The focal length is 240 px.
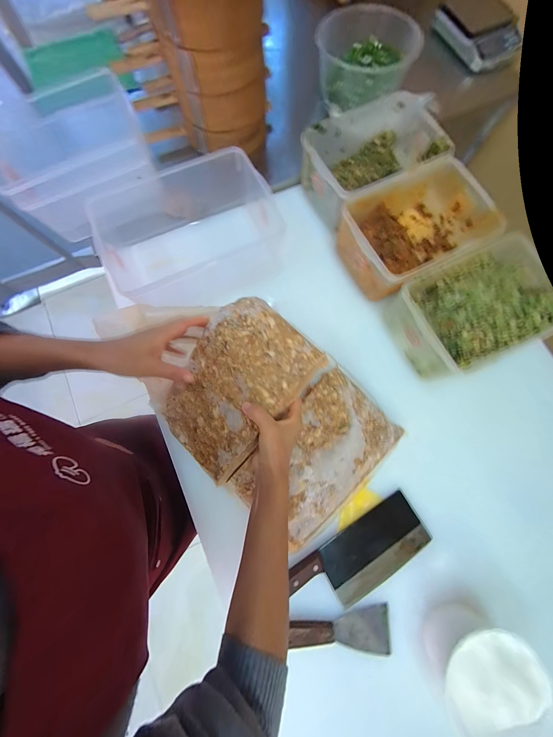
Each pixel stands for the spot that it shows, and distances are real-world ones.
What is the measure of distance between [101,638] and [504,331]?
2.126ft

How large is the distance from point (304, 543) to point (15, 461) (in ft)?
1.262

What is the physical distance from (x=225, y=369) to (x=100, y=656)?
0.263 metres

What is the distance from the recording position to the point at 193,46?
0.396m

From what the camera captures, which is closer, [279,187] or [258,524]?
[258,524]

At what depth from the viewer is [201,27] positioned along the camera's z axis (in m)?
0.378

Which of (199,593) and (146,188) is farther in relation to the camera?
(199,593)

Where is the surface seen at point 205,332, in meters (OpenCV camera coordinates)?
(-0.106, -0.054, 0.354)

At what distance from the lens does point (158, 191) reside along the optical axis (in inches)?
18.82

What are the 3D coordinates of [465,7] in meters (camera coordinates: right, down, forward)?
(0.547, -1.044, 0.681)

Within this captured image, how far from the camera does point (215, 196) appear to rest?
0.519m

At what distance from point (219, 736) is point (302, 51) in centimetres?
157.0

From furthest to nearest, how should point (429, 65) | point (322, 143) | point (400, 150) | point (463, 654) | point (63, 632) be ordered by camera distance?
point (429, 65) > point (400, 150) > point (322, 143) > point (463, 654) > point (63, 632)

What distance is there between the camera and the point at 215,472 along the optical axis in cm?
37.0

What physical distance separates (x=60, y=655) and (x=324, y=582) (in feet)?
1.323

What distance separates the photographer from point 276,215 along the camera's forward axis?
56.2 cm

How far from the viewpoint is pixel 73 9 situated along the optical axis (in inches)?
44.57

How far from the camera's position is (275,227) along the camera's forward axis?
56.7 centimetres

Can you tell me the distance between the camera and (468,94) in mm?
652

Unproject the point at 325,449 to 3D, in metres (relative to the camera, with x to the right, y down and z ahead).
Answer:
(0.082, 0.137, 0.398)

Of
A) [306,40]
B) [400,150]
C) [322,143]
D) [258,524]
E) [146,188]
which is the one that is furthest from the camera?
[306,40]

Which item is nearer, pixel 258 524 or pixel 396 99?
pixel 258 524

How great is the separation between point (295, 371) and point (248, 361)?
67 mm
